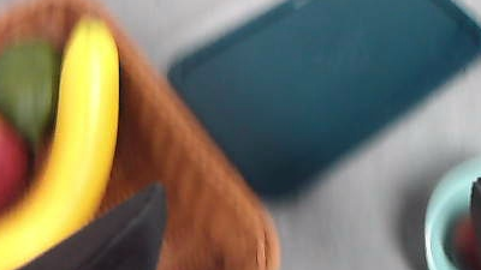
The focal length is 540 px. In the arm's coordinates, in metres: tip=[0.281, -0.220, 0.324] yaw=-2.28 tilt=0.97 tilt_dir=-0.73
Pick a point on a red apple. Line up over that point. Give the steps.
Red apple: at (464, 241)
Where the gripper would land: below the image
Error right in the image: about 0.108 m
Error up in the image: about 0.077 m
Image right, in the arm's axes = (cos(yaw), sin(yaw)) = (cos(-2.28), sin(-2.28)) = (-0.651, -0.759)
Image up, in the arm's axes = (-sin(yaw), cos(yaw)) = (0.759, -0.651)
Move = error right * image right + error up * image up = 0.108 * (-0.651, -0.759) + 0.077 * (0.759, -0.651) = (-0.012, -0.132) m
Target = tip + move = (0.281, -0.220) + (-0.012, -0.132) = (0.269, -0.352) m
Length of the move = sqrt((-0.012)^2 + (-0.132)^2) = 0.133 m
Already lined up (within 0.02 m)? 0.133 >= 0.02, so no
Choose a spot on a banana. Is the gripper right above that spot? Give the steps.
Banana: at (64, 196)
Where the gripper would land: below the image
Error right in the image: about -0.164 m
Error up in the image: about 0.091 m
Image right, in the arm's axes = (cos(yaw), sin(yaw)) = (cos(-2.28), sin(-2.28)) = (-0.651, -0.759)
Image up, in the arm's axes = (-sin(yaw), cos(yaw)) = (0.759, -0.651)
Move = error right * image right + error up * image up = -0.164 * (-0.651, -0.759) + 0.091 * (0.759, -0.651) = (0.176, 0.065) m
Target = tip + move = (0.281, -0.220) + (0.176, 0.065) = (0.457, -0.155) m
Length of the move = sqrt(0.176^2 + 0.065^2) = 0.188 m
Lined up (within 0.02 m)? 0.188 >= 0.02, so no
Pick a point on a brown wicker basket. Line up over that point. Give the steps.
Brown wicker basket: at (219, 259)
Where the gripper would land: below the image
Error right in the image: about -0.066 m
Error up in the image: about 0.063 m
Image right, in the arm's axes = (cos(yaw), sin(yaw)) = (cos(-2.28), sin(-2.28)) = (-0.651, -0.759)
Image up, in the arm's axes = (-sin(yaw), cos(yaw)) = (0.759, -0.651)
Move = error right * image right + error up * image up = -0.066 * (-0.651, -0.759) + 0.063 * (0.759, -0.651) = (0.091, 0.009) m
Target = tip + move = (0.281, -0.220) + (0.091, 0.009) = (0.372, -0.211) m
Length of the move = sqrt(0.091^2 + 0.009^2) = 0.091 m
Already lined up (within 0.02 m)? 0.091 >= 0.02, so no
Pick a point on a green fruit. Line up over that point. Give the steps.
Green fruit: at (27, 70)
Where the gripper would land: below the image
Error right in the image: about -0.206 m
Error up in the image: about 0.179 m
Image right, in the arm's axes = (cos(yaw), sin(yaw)) = (cos(-2.28), sin(-2.28)) = (-0.651, -0.759)
Image up, in the arm's axes = (-sin(yaw), cos(yaw)) = (0.759, -0.651)
Move = error right * image right + error up * image up = -0.206 * (-0.651, -0.759) + 0.179 * (0.759, -0.651) = (0.270, 0.040) m
Target = tip + move = (0.281, -0.220) + (0.270, 0.040) = (0.551, -0.180) m
Length of the move = sqrt(0.270^2 + 0.040^2) = 0.273 m
Already lined up (within 0.02 m)? 0.273 >= 0.02, so no
